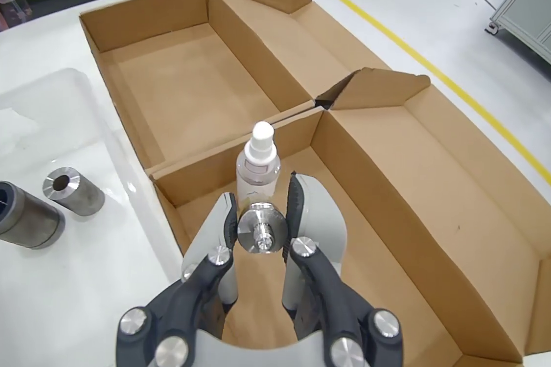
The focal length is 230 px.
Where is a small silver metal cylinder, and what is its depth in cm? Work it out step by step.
Position in the image: (68, 188)
Endpoints: (65, 207), (83, 175)
Apparent size = √((83 − 65)² + (207 − 175)²) = 37 px
Physical size ≈ 3.8 cm
Distance = focal length × physical size / apparent size = 230 × 3.8 / 37 = 23.6 cm
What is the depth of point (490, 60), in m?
1.764
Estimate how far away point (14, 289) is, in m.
0.232
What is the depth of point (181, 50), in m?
0.401
